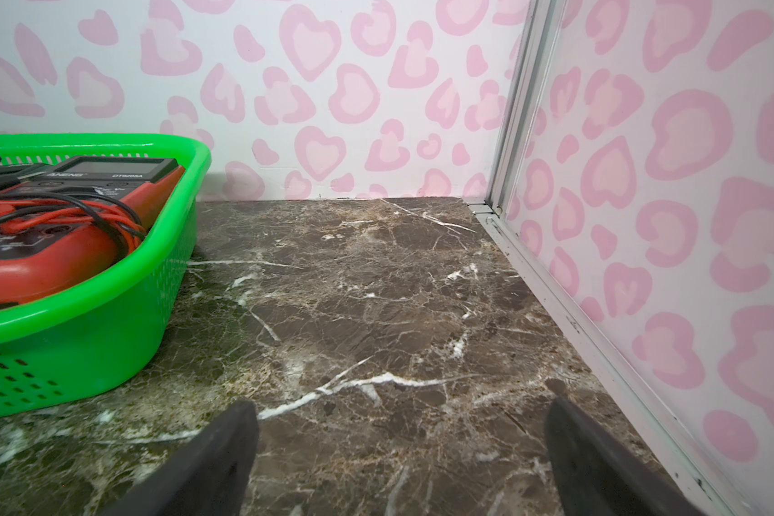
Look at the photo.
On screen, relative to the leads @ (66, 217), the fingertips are lower.
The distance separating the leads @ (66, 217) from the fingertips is 21.2cm.
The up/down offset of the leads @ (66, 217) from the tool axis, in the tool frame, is 2.5cm up.
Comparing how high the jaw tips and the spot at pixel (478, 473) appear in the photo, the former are higher.
